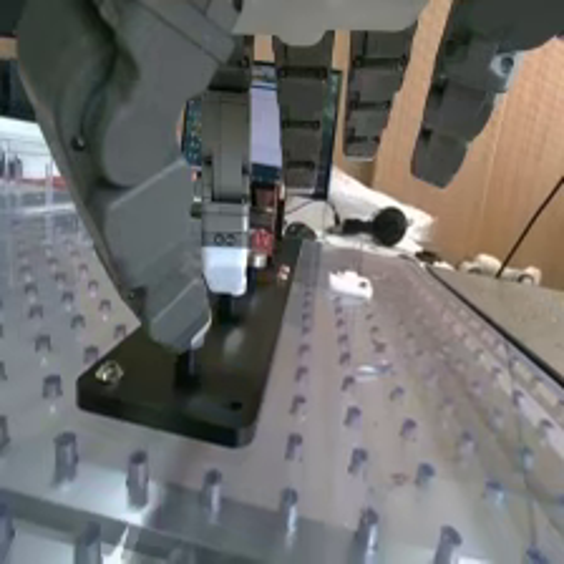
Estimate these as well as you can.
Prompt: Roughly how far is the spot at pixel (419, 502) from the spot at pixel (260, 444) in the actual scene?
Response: About 2.2 inches.

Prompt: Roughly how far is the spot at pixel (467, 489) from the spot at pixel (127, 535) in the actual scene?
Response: About 4.5 inches.

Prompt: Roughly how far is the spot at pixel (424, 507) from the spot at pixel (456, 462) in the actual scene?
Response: About 1.2 inches.

